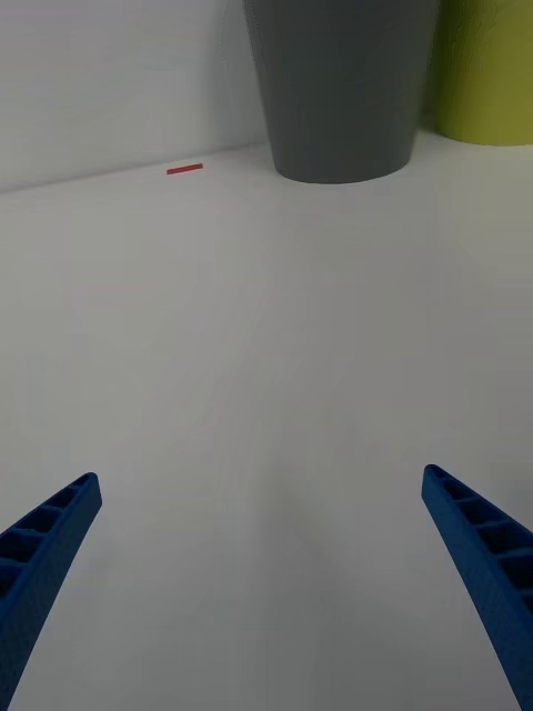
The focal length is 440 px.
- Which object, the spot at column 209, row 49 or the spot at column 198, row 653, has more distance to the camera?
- the spot at column 209, row 49
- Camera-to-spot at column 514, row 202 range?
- 37.0 cm
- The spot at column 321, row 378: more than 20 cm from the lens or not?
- yes
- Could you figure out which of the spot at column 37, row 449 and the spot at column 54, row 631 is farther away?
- the spot at column 37, row 449
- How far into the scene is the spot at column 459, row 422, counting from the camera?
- 20.3 cm
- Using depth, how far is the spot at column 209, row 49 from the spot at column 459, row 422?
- 51.9 cm
